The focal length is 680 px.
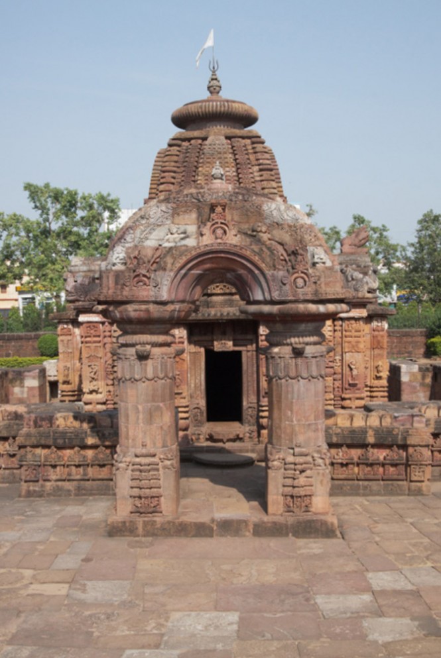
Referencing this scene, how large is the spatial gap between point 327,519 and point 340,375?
20.5ft

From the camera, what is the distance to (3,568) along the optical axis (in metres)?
7.12

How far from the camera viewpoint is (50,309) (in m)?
38.3

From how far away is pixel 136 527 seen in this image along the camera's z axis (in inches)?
316

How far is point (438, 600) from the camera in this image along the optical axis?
20.4ft

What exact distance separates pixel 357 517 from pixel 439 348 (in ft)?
82.3

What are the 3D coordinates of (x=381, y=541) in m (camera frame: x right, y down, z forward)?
(1.85, 2.44, 7.84)

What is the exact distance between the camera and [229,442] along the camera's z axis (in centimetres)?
1297

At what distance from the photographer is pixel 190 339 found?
43.9 ft

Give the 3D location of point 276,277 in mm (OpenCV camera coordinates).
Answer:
(646, -600, 7910)

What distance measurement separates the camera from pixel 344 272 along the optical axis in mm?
9570

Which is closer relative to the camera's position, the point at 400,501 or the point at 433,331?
the point at 400,501

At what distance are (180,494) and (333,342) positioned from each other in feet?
20.3

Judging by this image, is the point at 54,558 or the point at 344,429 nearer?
the point at 54,558

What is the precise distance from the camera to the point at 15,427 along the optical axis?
10.9 metres

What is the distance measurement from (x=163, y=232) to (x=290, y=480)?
10.8 ft

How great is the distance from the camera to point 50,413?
33.6ft

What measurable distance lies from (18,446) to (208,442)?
4.16 metres

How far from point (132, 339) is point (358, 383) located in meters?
7.00

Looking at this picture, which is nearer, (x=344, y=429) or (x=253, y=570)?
(x=253, y=570)

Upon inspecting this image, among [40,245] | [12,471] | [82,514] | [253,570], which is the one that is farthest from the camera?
[40,245]

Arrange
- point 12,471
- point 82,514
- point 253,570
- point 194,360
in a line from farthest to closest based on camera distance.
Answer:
point 194,360 → point 12,471 → point 82,514 → point 253,570

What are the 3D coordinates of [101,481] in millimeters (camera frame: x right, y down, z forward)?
(-1731, 2225, 9953)
